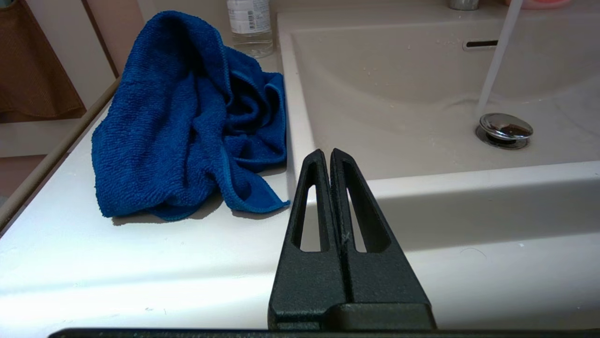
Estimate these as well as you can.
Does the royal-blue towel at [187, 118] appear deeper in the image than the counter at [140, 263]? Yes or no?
Yes.

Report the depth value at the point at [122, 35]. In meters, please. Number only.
0.535

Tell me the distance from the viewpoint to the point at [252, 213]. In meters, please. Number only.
0.231

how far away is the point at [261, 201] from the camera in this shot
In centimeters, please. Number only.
23.2

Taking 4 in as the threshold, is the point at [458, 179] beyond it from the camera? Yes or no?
Yes.

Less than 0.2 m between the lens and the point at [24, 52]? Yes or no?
No.

